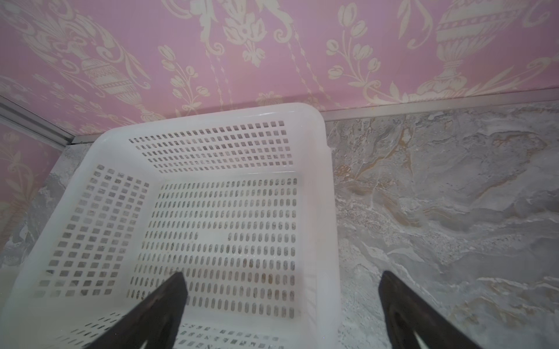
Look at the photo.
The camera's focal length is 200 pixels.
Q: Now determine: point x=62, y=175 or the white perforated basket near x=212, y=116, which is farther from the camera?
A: point x=62, y=175
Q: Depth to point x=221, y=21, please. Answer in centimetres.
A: ~25.2 centimetres
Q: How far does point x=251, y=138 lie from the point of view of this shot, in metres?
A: ~0.263 metres
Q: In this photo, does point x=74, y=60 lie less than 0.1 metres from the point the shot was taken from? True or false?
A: false
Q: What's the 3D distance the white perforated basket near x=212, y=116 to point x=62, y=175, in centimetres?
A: ~46.6 centimetres
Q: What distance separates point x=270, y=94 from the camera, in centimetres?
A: ~34.8 centimetres
